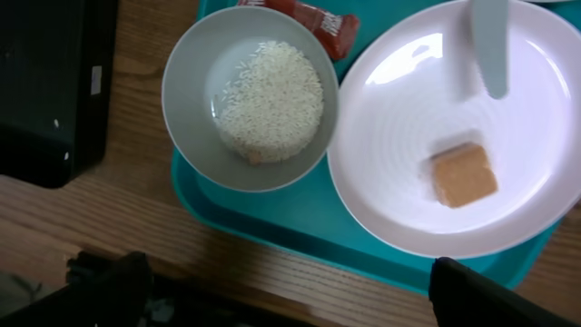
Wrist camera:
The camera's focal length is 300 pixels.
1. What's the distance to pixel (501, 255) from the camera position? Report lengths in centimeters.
24.6
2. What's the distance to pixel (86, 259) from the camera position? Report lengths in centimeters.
30.1
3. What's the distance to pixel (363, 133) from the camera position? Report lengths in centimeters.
23.2
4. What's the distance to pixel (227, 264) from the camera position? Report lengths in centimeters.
29.0
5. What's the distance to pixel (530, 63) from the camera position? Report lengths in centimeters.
20.3
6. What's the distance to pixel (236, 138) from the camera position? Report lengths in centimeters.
24.5
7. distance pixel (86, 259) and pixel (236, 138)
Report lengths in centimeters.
21.1
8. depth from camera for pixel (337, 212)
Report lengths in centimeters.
25.7
